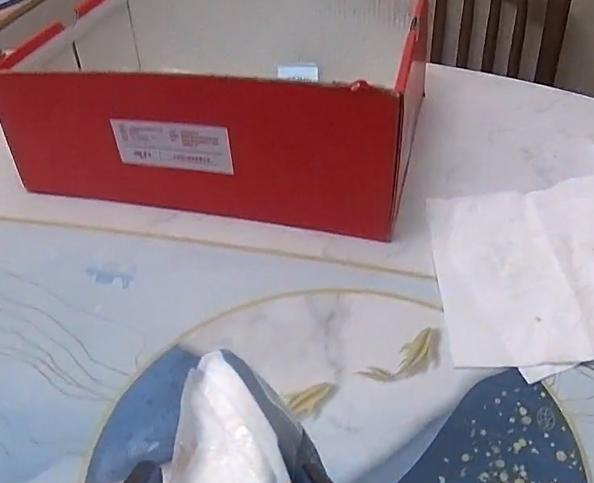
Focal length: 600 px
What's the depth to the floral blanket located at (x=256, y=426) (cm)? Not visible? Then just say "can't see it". can't see it
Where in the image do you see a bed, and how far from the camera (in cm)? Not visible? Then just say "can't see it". can't see it
Need depth of the table located at (x=258, y=270) from the camera. (in cm)
Not visible? Then just say "can't see it". Roughly 36.4 cm.
